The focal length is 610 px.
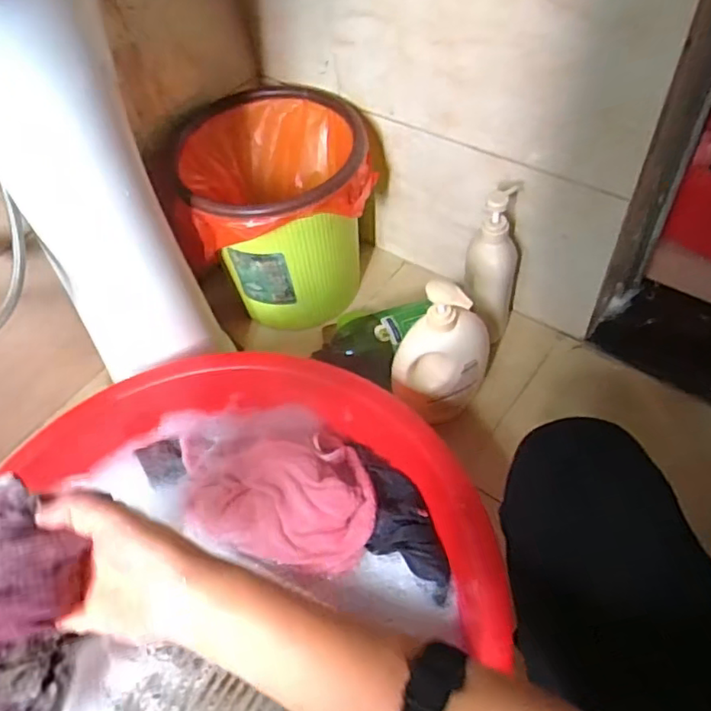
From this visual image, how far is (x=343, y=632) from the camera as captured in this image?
13.20 inches

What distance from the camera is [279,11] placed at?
868mm

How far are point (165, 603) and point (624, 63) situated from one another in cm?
63.7

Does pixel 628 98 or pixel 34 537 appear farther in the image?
pixel 628 98

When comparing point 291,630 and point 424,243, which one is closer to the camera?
point 291,630

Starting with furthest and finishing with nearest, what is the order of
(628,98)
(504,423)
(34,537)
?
1. (504,423)
2. (628,98)
3. (34,537)

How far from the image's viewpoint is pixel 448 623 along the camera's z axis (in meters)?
0.645

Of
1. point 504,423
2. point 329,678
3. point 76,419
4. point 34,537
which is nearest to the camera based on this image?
point 329,678

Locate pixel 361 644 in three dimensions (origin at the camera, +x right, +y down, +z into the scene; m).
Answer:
(0.003, 0.155, 0.329)

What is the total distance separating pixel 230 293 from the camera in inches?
38.98

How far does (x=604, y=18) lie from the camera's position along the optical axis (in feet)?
1.998

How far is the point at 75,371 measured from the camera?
0.946m

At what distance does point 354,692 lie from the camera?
31.7cm

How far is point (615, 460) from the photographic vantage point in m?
0.485

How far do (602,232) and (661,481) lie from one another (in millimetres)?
401

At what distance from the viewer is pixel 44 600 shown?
0.355 meters

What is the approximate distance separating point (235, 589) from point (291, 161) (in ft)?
2.511

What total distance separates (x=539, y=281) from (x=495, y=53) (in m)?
0.337

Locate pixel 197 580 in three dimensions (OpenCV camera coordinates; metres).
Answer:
(-0.092, 0.130, 0.354)

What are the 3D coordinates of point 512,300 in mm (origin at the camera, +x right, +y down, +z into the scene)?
(245, -85, 955)

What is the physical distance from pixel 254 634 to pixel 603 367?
73.1 cm

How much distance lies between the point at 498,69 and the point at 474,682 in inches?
25.73

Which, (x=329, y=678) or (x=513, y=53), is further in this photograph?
(x=513, y=53)
